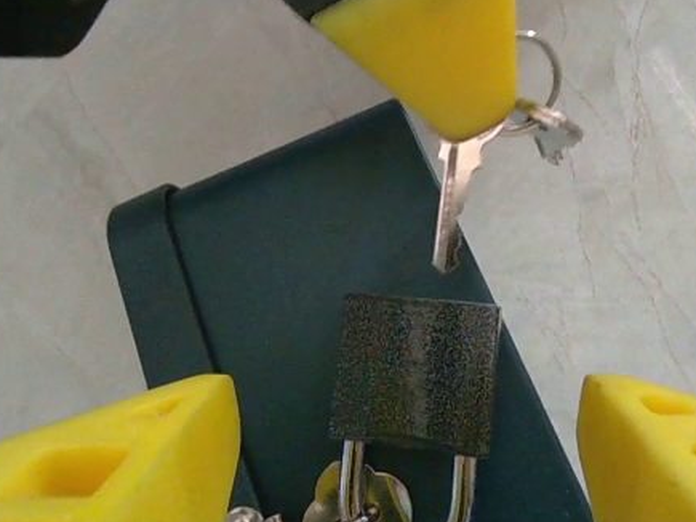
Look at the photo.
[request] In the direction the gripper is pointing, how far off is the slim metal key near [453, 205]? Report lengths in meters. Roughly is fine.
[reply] Looks like 0.04 m.
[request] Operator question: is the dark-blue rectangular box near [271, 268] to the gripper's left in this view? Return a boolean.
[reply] true
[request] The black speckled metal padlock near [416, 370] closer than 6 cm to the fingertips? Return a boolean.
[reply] true
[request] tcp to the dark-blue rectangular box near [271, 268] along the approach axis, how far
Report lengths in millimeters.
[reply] Looks like 48 mm.
